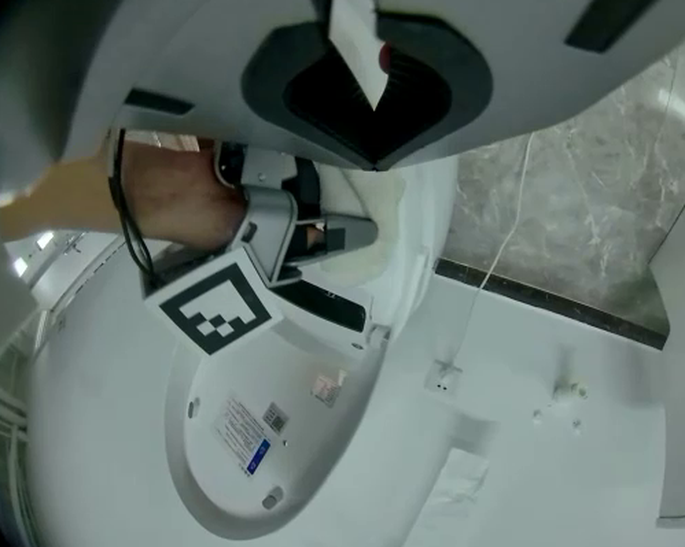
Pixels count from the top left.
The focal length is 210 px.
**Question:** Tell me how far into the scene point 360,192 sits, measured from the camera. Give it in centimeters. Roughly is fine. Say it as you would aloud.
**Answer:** nineteen centimetres

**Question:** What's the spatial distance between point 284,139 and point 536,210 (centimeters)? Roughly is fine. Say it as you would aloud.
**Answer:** sixty-six centimetres

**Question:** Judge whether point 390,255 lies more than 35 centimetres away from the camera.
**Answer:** nope

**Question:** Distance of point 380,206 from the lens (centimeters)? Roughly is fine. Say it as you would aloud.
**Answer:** twenty centimetres

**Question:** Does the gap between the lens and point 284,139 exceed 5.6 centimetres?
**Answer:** yep

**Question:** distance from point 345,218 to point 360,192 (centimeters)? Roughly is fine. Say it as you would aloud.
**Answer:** four centimetres

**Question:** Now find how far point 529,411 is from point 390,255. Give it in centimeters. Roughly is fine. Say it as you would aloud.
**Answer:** fifty-seven centimetres

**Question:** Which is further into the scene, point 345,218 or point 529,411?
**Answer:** point 529,411

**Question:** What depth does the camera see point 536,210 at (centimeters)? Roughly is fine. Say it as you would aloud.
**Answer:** forty-one centimetres

